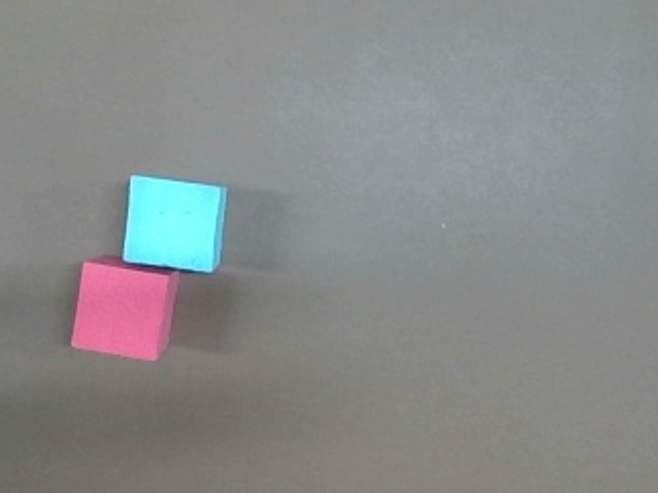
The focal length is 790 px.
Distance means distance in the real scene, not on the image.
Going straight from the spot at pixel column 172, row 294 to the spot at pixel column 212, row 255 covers 48 millimetres.
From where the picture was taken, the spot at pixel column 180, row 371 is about 595 millimetres away.
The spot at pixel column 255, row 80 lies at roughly 582 millimetres from the camera.
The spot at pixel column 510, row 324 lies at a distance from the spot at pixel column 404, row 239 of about 104 millimetres.
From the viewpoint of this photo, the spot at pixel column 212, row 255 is 535 millimetres away.
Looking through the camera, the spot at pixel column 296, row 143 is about 586 millimetres away.
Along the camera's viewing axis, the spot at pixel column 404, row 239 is 593 millimetres out.
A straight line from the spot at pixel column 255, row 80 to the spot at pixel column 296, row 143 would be 54 millimetres long.
